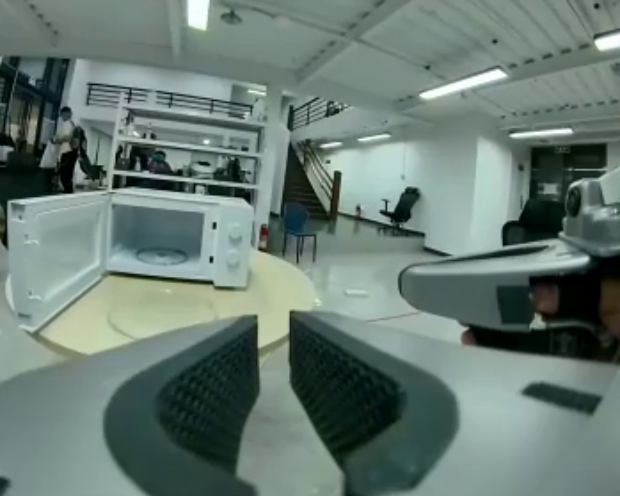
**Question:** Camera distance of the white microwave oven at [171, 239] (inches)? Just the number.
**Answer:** 38.4

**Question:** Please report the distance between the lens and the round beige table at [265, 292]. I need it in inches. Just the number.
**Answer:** 33.4

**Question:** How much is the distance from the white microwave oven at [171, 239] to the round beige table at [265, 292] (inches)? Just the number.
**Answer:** 17.8

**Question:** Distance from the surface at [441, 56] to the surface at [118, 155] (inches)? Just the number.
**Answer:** 176.7

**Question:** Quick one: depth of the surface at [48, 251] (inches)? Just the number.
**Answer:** 15.8

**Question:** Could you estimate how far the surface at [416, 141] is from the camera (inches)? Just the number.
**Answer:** 211.8

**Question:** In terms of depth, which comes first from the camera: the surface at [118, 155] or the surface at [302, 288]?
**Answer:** surface at [302, 288]

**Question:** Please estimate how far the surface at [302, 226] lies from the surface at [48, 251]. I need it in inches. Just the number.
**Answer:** 146.0

